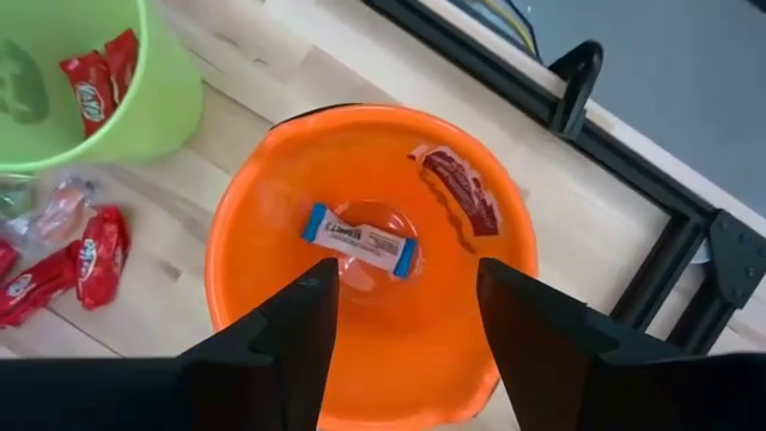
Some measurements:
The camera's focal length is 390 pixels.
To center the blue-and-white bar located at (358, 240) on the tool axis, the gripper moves 2.9 cm left and 7.4 cm down.
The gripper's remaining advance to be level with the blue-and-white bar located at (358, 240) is 19.0 cm.
